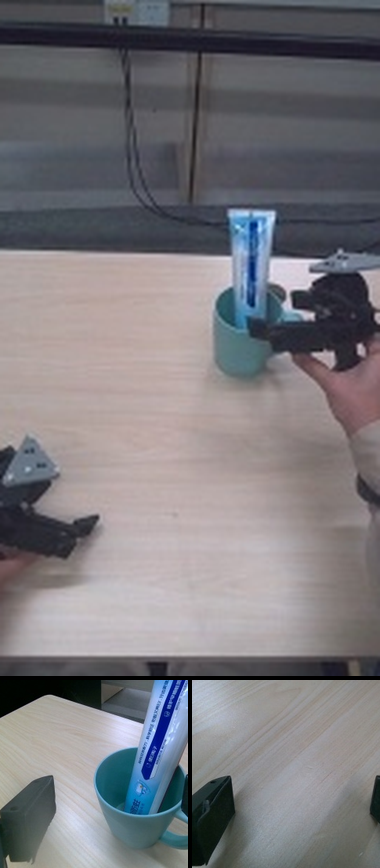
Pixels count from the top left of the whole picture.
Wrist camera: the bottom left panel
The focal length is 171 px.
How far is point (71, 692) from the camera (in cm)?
146.6
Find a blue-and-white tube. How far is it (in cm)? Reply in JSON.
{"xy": [165, 739], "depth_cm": 14.7}
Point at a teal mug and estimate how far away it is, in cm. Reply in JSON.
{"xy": [136, 830], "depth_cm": 15.8}
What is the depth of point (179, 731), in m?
0.140
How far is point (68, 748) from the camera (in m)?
0.368
